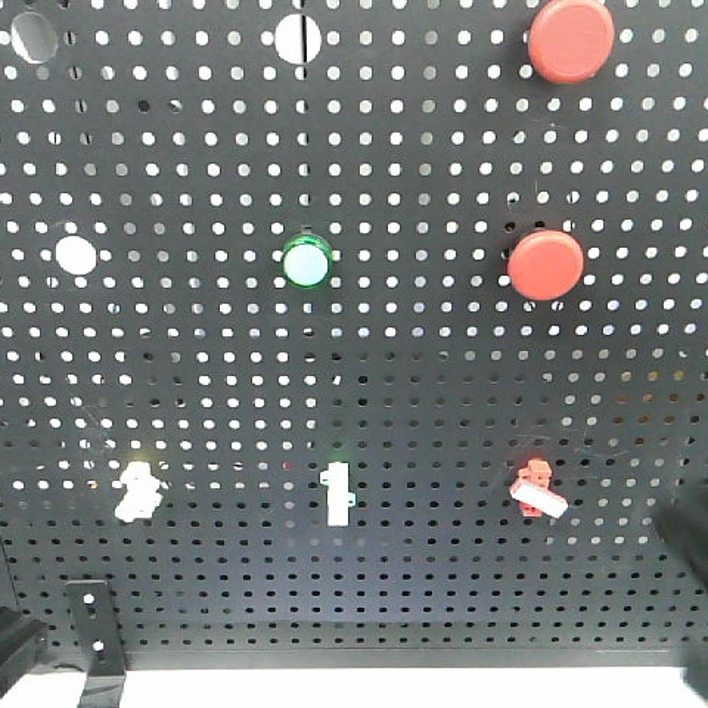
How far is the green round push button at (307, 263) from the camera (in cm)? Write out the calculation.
Endpoints: (280, 263), (334, 263)
Real span ≈ 3.0 cm
Span in pixels = 334 - 280 = 54 px
Focal length ≈ 730 px
Distance = focal length × real span / span in pixels = 730 × 3.0 / 54 = 40.6 cm
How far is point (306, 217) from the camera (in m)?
0.390
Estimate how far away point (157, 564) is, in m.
0.503
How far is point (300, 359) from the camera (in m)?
0.430
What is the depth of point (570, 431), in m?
0.455
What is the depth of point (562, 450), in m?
0.461
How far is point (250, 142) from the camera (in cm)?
37.2
